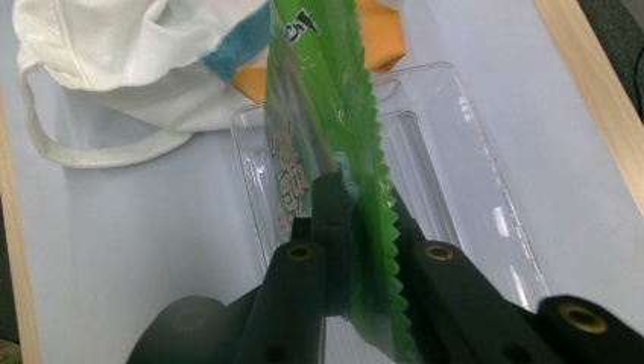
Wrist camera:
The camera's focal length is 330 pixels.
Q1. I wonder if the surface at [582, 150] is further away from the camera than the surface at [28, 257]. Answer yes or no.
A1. Yes

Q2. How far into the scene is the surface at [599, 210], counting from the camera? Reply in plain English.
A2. The depth of the surface at [599, 210] is 28.8 cm.

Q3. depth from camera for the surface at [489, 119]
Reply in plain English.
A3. From the lens, the surface at [489, 119] is about 30.2 cm away.

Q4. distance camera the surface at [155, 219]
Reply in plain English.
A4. Seen from the camera, the surface at [155, 219] lies at a depth of 26.7 cm.

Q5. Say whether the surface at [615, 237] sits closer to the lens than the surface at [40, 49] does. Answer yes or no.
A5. No

